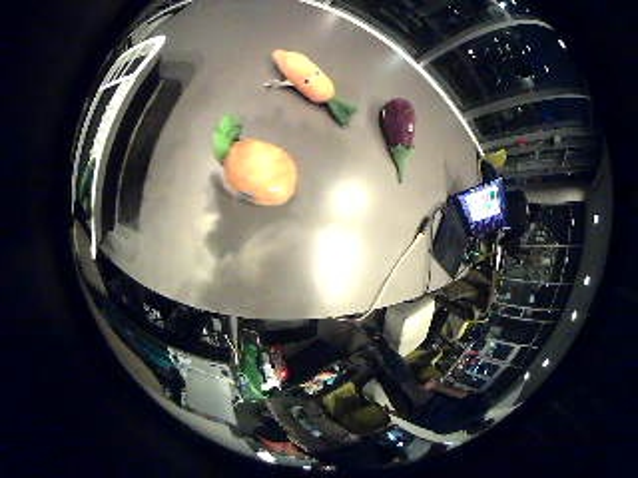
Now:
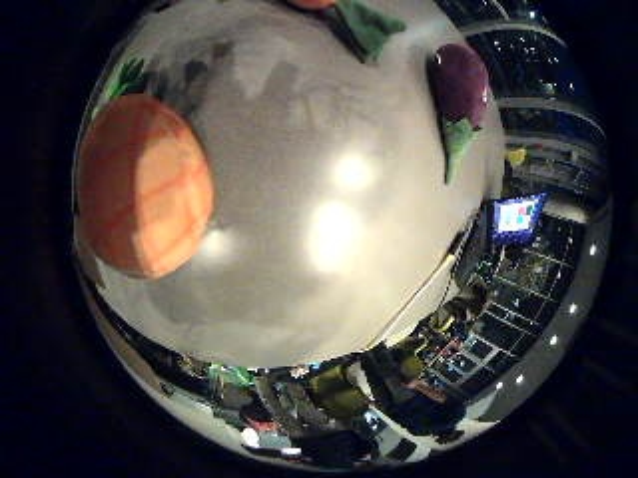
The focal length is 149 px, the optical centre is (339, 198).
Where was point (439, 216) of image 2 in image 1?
[400, 203]
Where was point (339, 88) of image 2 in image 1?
[332, 143]
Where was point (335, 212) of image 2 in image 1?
[335, 196]
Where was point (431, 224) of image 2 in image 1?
[394, 208]
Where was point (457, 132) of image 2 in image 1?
[397, 152]
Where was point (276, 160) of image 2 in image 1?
[310, 174]
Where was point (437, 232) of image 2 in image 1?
[401, 214]
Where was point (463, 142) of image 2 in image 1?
[403, 157]
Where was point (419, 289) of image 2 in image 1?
[400, 258]
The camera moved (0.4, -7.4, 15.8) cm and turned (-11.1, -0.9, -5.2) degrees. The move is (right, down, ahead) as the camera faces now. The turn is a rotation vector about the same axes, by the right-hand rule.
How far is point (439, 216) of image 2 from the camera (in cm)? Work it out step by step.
Match in image 1: (400, 203)
Lens distortion: too large to triangulate
Depth by eye ≈ 21.9 cm
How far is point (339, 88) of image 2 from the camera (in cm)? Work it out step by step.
Match in image 1: (332, 143)
Lens distortion: too large to triangulate
Depth by eye ≈ 11.1 cm
